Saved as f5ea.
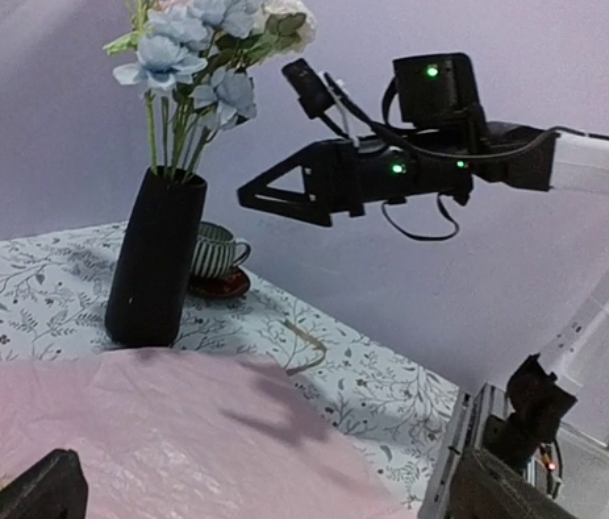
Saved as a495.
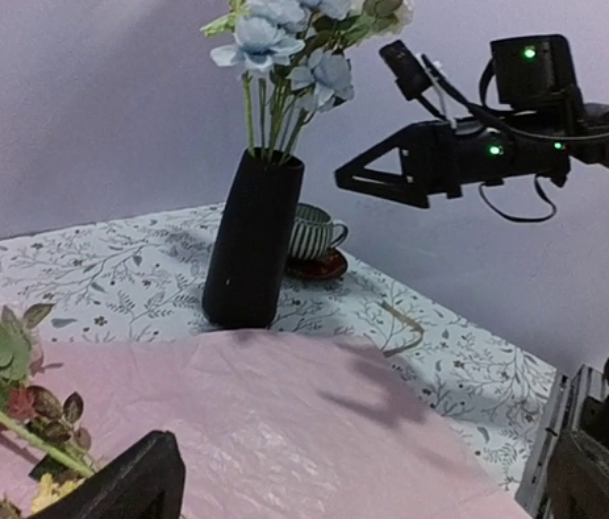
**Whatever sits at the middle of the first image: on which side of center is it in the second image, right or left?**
right

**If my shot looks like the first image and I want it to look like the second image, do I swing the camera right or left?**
left

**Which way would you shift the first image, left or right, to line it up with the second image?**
right

